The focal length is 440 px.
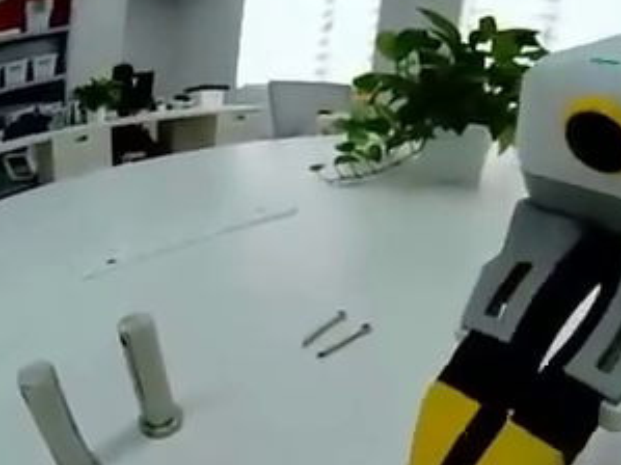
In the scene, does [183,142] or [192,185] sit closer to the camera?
[192,185]

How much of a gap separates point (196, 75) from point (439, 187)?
465.7 centimetres

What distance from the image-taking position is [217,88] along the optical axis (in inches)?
151.81

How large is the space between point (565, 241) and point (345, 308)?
0.222 meters

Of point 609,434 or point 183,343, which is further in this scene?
point 183,343

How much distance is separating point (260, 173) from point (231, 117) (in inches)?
99.66

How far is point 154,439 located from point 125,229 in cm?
37.6

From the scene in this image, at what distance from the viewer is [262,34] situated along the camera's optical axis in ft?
12.988

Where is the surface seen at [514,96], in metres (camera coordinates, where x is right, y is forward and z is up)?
(0.367, 0.750, 0.279)

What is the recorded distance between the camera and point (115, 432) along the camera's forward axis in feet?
0.690

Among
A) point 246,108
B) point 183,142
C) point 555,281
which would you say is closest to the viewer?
point 555,281

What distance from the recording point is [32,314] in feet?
1.092

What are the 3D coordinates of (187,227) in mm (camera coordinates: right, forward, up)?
(-151, 531, 11)

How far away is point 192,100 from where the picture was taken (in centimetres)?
366.7

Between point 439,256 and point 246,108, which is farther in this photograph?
point 246,108

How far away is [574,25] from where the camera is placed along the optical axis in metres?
1.967

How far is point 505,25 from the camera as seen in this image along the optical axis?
7.438 feet

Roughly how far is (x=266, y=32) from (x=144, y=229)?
390.4 cm

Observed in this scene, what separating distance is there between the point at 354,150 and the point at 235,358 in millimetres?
543

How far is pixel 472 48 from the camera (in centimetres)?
79.9

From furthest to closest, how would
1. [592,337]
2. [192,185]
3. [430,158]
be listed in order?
[430,158] > [192,185] > [592,337]

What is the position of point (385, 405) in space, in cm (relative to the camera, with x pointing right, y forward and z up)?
(4.2, 23.6, -9.9)

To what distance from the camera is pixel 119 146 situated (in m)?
3.681
